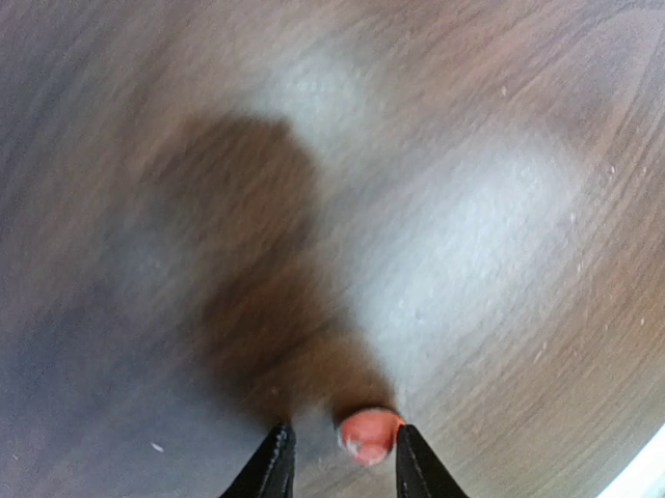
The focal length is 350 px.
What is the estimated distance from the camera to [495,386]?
0.105 m

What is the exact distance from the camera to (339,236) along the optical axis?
79 mm

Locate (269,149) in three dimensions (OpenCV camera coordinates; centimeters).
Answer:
(-1.5, -2.3, 7.1)

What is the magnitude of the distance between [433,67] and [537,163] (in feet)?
0.129

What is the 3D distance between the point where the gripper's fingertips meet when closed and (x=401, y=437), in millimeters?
18

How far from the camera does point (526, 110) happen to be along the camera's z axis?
0.259ft

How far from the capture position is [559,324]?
0.103 meters

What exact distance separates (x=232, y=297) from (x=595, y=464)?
0.762 ft

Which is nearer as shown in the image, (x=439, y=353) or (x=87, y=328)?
(x=87, y=328)

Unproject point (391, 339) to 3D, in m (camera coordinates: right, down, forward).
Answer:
(0.013, 0.021, 0.090)

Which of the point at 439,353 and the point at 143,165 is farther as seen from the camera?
the point at 439,353

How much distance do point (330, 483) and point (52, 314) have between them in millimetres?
102

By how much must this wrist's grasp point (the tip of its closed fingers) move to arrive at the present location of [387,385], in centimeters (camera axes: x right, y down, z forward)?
(1.2, -1.7, 0.2)

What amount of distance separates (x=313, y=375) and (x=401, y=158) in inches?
2.33

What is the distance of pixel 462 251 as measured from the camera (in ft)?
0.285

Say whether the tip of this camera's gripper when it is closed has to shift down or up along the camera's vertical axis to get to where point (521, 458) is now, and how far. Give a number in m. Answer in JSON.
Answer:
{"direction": "down", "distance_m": 0.035}

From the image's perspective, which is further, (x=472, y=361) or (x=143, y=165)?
(x=472, y=361)

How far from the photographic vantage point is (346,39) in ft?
0.218

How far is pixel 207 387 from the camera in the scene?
84mm

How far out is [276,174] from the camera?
7.3cm

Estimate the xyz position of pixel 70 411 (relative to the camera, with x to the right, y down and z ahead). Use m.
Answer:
(-0.084, 0.047, 0.079)

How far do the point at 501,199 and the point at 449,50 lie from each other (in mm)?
41

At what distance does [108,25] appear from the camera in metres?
0.054

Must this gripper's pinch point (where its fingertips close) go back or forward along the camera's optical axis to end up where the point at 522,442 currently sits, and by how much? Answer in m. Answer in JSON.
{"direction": "forward", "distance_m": 0.027}

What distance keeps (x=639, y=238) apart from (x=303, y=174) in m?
0.128
